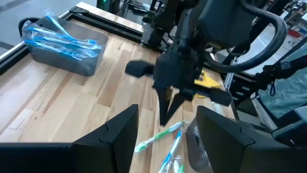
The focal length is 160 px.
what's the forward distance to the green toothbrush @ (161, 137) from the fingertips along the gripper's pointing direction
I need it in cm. 25.7
